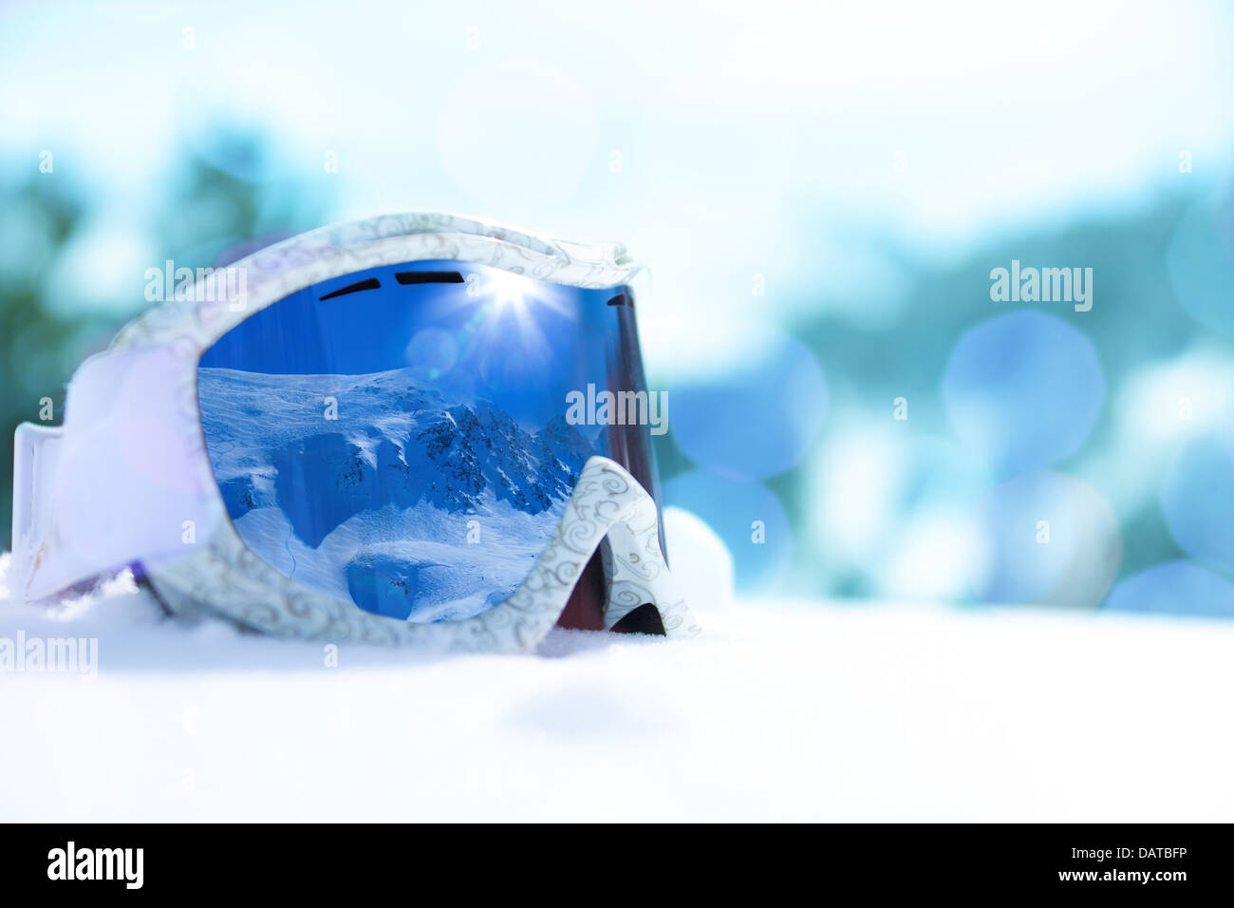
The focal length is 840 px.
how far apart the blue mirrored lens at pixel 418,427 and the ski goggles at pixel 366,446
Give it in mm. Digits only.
14
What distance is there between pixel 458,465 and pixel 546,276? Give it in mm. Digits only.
65
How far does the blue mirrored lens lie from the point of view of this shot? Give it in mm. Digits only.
222
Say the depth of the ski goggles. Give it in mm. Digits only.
217
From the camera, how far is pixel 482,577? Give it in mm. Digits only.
221
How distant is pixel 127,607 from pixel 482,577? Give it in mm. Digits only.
87
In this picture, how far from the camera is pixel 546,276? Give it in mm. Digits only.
249
